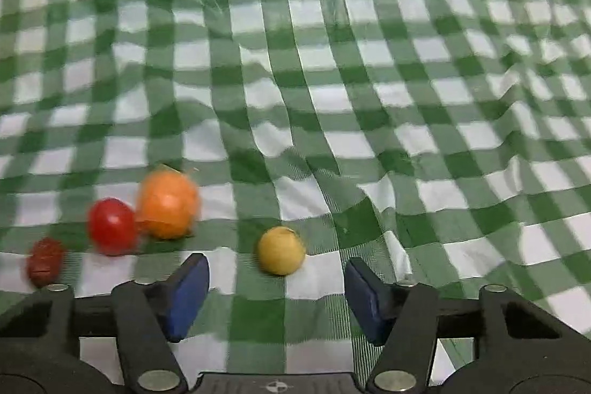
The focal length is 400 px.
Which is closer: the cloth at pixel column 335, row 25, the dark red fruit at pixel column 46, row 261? dark red fruit
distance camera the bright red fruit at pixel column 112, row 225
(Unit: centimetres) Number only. 20.5
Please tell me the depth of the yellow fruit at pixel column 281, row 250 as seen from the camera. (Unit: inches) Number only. 8.0
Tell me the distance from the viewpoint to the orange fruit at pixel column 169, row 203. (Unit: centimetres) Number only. 21.3
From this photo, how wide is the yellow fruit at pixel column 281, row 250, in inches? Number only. 1.0
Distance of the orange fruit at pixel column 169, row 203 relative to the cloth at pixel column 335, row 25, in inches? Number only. 10.7
